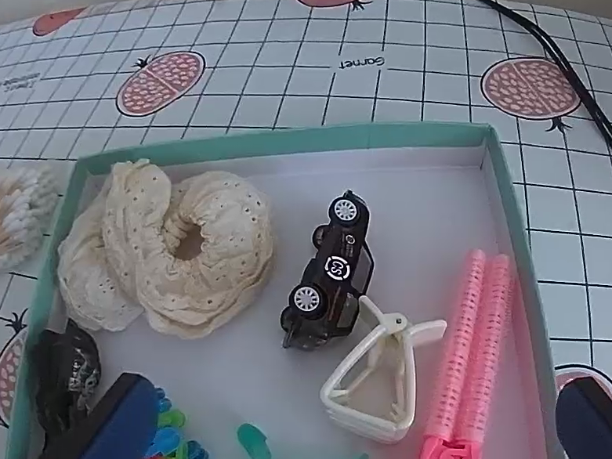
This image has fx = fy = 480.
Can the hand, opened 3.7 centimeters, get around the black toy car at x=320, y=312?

yes

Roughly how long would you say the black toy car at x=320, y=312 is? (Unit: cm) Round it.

around 7 centimeters

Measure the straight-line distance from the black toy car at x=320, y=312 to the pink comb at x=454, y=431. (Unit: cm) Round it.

About 7 centimeters, straight-line.

